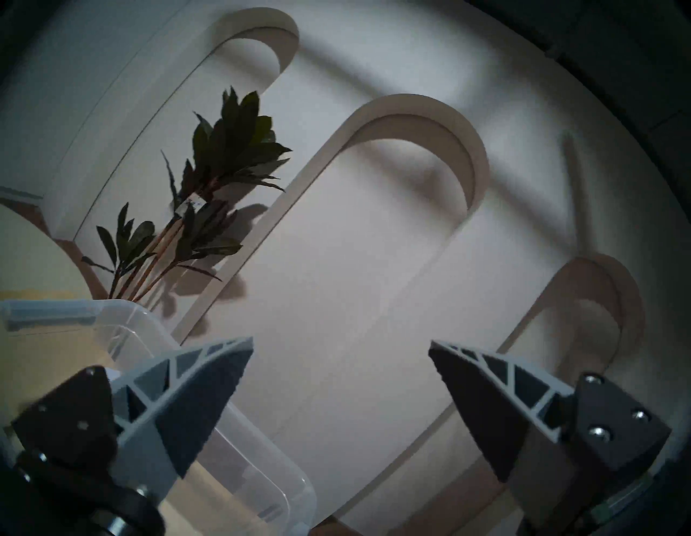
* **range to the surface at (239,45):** 1.58 metres
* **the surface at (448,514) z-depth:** 1.31 metres
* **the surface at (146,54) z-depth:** 1.45 metres
